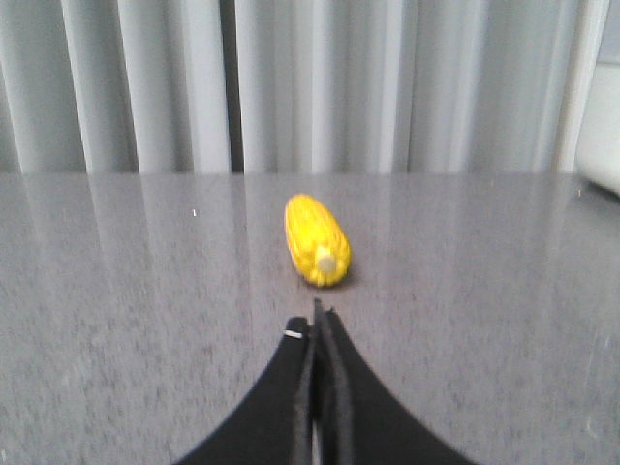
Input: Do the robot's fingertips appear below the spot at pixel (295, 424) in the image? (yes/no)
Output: No.
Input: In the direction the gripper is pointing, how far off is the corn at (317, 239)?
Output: 26.6 cm.
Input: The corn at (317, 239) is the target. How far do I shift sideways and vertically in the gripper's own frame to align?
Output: Right 0.4 cm, down 8.2 cm.
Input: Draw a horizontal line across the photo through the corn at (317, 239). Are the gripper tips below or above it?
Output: Below.
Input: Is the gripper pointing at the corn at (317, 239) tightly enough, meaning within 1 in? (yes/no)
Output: No.
